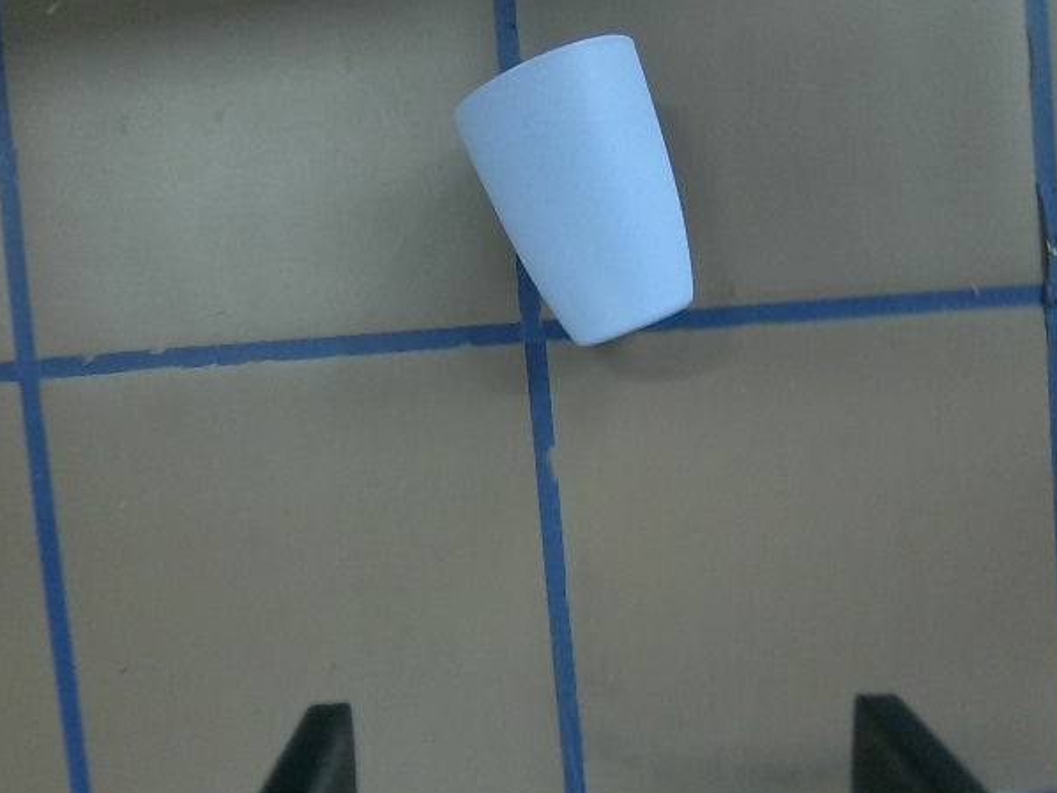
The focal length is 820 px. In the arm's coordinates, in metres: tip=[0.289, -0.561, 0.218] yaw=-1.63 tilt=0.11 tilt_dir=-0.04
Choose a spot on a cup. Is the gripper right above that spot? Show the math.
Cup: pixel (562, 138)
Going straight down, the gripper lands at: (566, 542)
Gap right in the picture ≈ 0.000 m
Gap up in the picture ≈ 0.164 m
Picture right, in the arm's axes = (cos(yaw), sin(yaw)) = (cos(-1.63), sin(-1.63)) = (-0.059, -0.998)
Picture up, in the arm's axes = (-sin(yaw), cos(yaw)) = (0.998, -0.059)
Move = gap right * picture right + gap up * picture up = 0.000 * (-0.059, -0.998) + 0.164 * (0.998, -0.059) = (0.164, -0.010) m
New position = tip + move = (0.289, -0.561) + (0.164, -0.010) = (0.453, -0.571) m
Length of the move = sqrt(0.164^2 + (-0.010)^2) = 0.164 m
Lined up (within 0.02 m)? 0.164 >= 0.02, so no
